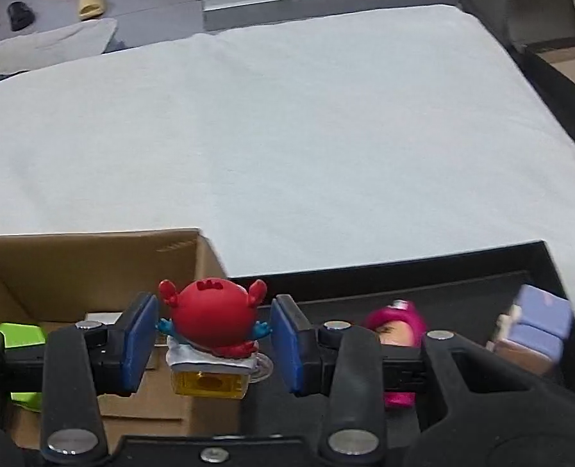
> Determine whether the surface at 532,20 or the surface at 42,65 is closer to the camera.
surface at 532,20
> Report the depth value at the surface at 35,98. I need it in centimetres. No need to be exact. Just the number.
50
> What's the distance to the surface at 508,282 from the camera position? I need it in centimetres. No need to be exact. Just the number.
31
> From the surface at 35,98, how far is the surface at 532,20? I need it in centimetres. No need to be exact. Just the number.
68
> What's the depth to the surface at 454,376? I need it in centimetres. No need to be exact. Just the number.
8
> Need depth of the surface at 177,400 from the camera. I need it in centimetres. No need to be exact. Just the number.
26
